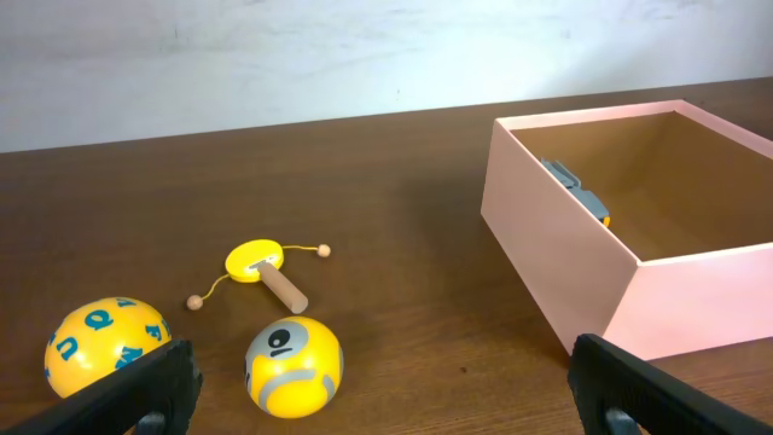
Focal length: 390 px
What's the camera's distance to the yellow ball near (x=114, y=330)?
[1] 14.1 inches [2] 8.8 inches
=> 2
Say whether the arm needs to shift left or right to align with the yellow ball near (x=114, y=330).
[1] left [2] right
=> 1
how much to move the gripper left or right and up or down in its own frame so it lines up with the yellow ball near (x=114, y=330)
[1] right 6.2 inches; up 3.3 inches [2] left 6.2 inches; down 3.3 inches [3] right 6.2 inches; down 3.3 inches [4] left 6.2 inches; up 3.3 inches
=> 2
